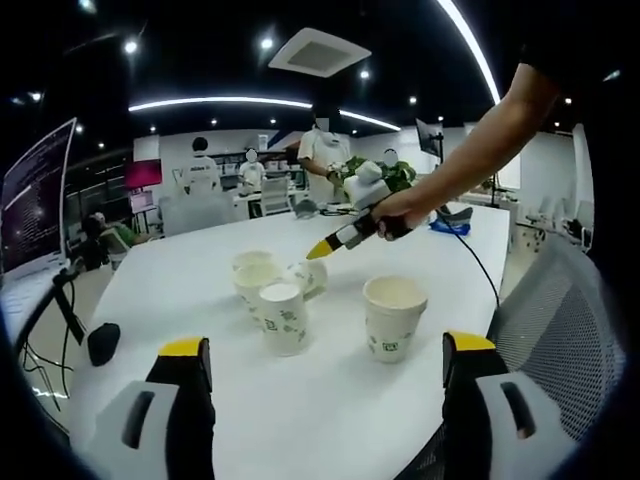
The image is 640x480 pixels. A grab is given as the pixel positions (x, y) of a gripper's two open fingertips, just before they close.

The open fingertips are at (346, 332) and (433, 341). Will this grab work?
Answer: No

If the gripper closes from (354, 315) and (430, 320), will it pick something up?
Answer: Yes

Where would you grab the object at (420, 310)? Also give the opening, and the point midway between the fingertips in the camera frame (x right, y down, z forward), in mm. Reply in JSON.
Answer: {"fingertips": [[355, 306], [430, 314]], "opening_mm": 90, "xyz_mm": [79, 83, 224]}

